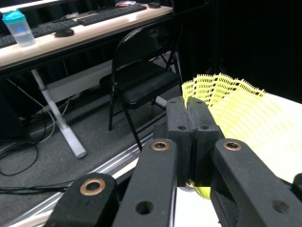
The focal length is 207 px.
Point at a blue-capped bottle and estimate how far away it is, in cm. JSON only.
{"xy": [18, 26], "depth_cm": 94.8}
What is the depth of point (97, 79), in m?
1.62
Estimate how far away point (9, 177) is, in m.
1.30
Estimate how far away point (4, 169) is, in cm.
136.6
